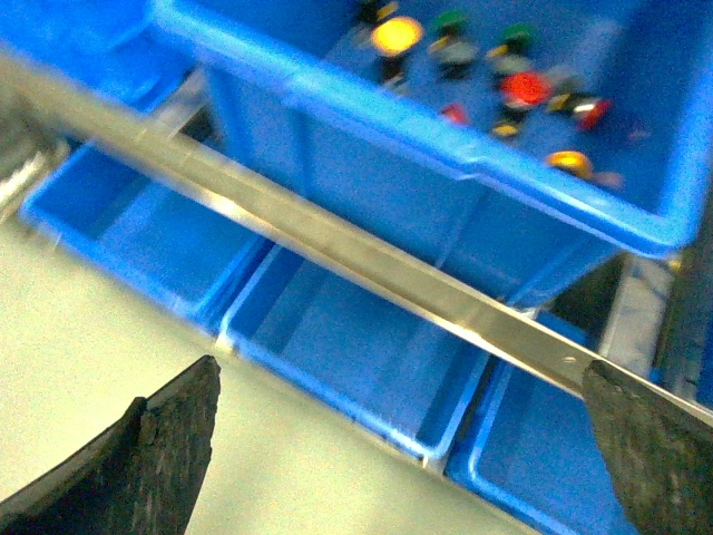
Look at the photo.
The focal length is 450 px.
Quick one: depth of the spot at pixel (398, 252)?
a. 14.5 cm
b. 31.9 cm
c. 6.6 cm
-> b. 31.9 cm
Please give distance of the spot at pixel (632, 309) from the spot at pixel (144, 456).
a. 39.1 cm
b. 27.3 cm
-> a. 39.1 cm
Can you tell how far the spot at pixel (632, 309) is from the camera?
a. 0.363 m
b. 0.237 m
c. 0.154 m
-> a. 0.363 m
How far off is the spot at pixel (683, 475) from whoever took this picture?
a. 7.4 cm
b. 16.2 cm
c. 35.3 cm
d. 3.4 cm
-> a. 7.4 cm
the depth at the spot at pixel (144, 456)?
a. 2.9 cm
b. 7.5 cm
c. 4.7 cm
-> b. 7.5 cm
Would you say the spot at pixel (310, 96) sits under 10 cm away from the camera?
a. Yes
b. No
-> b. No
